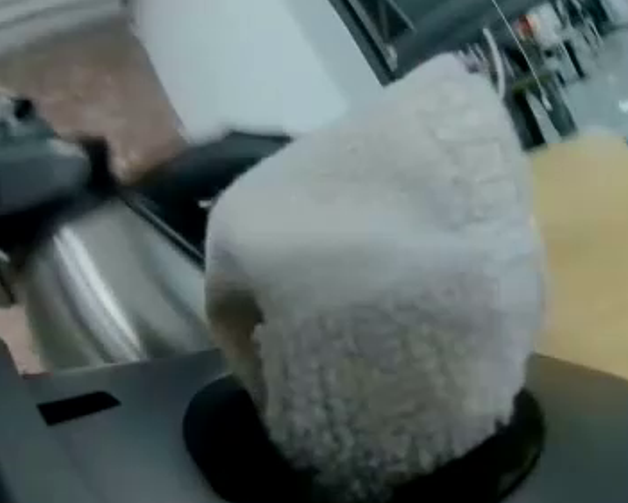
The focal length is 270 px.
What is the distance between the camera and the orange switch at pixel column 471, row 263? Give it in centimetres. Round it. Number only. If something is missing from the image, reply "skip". skip
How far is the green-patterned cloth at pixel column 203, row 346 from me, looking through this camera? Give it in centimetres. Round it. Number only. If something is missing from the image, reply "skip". skip
How much is the distance from the spot at column 609, row 237 to the spot at column 577, row 294? Give it in centimetres. Round it. Number only. 7
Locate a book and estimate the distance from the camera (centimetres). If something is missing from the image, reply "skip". skip
